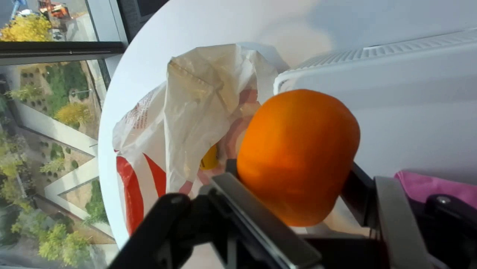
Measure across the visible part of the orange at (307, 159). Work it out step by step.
Actual size ~ 5.4 cm
Opposite edges: (246, 131), (346, 177)
Size in pixels = sqrt((346 - 246)**2 + (177 - 131)**2) = 110 px
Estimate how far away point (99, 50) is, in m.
1.379
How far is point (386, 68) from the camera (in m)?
0.211
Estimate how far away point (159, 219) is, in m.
0.099
